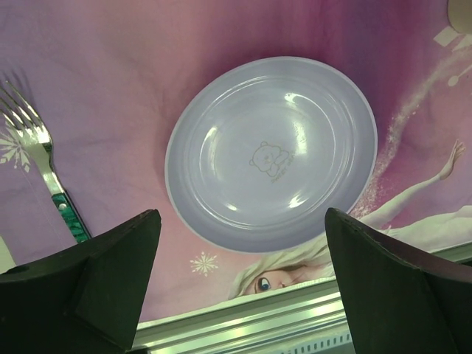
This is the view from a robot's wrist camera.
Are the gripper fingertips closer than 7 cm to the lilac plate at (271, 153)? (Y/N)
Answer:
N
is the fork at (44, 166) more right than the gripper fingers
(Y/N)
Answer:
N
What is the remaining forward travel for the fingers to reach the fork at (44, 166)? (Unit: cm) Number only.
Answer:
8.6
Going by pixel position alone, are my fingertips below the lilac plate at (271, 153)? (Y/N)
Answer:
Y
